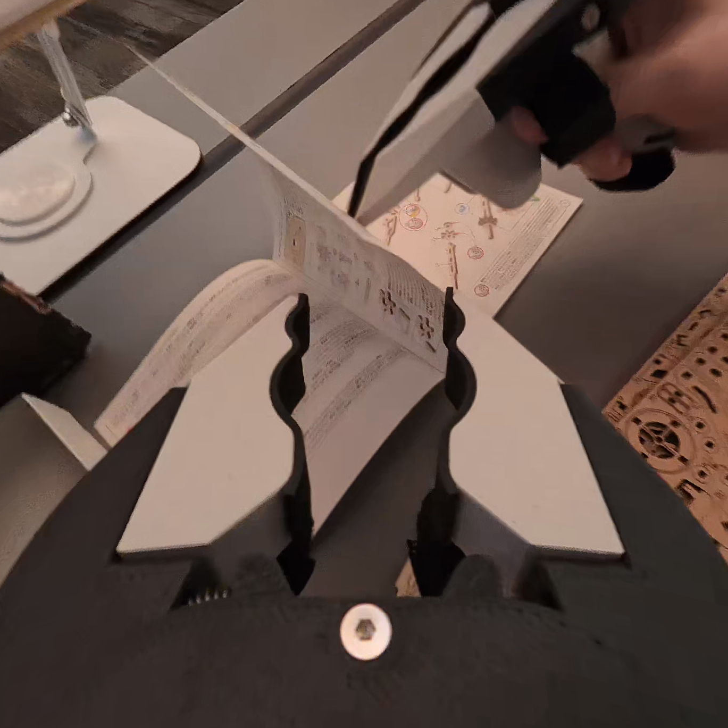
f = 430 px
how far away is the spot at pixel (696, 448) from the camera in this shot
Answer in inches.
It's 7.7 inches away.
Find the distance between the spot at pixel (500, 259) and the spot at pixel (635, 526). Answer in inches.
Estimated: 8.5 inches.
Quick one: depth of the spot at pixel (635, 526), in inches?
Somewhere near 2.6 inches.
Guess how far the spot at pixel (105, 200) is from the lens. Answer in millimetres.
Approximately 328 millimetres.
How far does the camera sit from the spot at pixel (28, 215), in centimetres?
The spot at pixel (28, 215) sits about 31.9 centimetres away.
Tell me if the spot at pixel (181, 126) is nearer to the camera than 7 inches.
no
